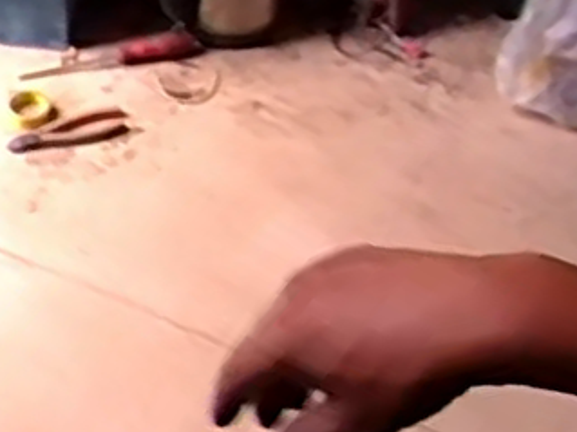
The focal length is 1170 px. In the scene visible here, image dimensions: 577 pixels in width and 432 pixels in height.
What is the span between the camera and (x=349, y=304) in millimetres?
523

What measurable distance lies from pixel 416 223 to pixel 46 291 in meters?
0.488

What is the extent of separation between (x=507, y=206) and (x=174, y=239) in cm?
46.4

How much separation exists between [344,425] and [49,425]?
0.720 m

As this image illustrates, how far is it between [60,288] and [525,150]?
2.298ft

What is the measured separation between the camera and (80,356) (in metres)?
1.245

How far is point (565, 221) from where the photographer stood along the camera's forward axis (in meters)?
1.567

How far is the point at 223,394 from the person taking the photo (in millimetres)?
589

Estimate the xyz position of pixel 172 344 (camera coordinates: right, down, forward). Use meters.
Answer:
(-0.127, 0.140, 1.278)

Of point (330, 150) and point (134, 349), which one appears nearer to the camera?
point (134, 349)

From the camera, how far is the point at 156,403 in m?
1.219

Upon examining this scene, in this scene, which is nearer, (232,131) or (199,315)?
(199,315)

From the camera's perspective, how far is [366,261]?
1.747 ft

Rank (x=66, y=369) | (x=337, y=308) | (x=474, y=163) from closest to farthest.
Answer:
1. (x=337, y=308)
2. (x=66, y=369)
3. (x=474, y=163)

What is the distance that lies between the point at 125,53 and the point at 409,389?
1.172m

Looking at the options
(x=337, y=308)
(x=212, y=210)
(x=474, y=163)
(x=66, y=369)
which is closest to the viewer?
(x=337, y=308)

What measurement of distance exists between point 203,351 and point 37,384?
0.600 ft

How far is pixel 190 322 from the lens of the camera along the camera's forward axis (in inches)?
51.21

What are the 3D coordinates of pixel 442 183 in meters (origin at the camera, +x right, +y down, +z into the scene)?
(0.204, -0.044, 1.563)

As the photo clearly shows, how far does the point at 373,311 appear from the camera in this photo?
1.698 feet

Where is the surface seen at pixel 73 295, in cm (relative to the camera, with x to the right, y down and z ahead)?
(-24.0, 8.9, 129.2)

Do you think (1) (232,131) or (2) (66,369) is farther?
(1) (232,131)

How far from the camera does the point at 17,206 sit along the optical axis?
1.383 meters
